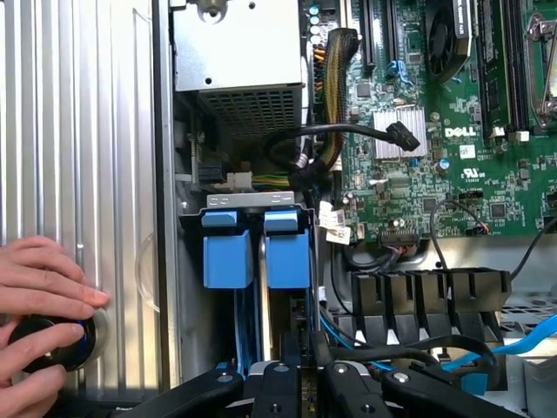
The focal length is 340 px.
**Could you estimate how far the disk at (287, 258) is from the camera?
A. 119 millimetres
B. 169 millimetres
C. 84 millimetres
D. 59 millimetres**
B

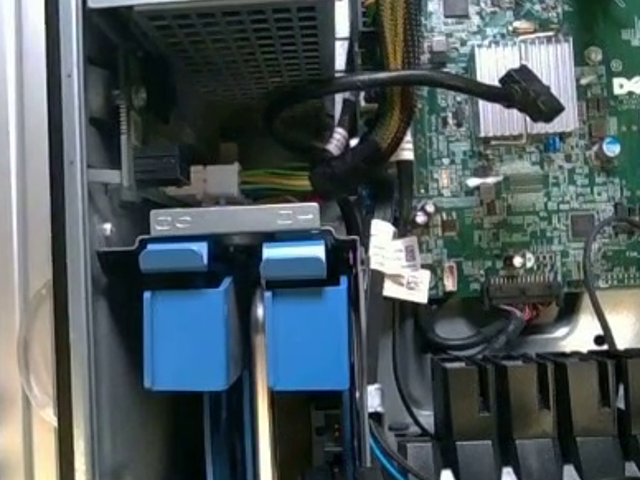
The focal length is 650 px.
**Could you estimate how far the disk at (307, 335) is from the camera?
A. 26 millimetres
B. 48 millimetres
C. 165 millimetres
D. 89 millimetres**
C

